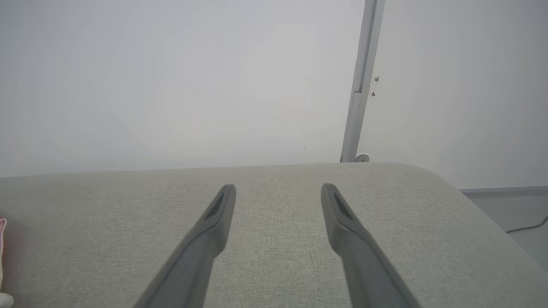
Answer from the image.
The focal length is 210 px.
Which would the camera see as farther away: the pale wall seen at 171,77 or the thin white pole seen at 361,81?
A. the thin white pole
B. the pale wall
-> A.
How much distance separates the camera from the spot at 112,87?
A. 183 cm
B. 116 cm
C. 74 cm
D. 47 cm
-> D.
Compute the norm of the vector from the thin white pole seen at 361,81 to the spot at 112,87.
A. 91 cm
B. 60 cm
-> B.
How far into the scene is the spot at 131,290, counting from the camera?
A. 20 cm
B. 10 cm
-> A.
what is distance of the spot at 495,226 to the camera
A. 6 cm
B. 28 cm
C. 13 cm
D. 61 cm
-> B.
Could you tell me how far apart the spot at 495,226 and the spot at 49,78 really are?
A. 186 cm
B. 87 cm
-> B.
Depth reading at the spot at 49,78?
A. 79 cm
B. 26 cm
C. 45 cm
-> C.
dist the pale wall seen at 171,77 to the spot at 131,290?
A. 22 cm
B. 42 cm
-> B.
